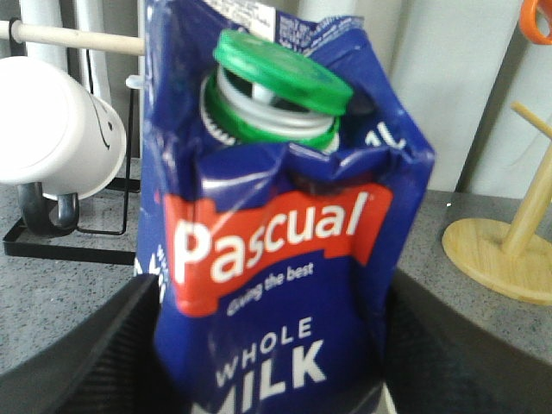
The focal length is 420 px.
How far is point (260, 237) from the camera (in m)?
0.072
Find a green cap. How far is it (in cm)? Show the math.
Pixel: (261, 62)
Endpoints: (218, 42), (347, 101)
Size in the image = sqrt((347 - 218)^2 + (101 - 42)^2) = 142 px
Real size: about 2.8 cm
Depth = focal length * real size / size in the image = 420 * 2.8 / 142 = 8.3 cm
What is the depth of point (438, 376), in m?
0.079
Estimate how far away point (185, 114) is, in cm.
7.5
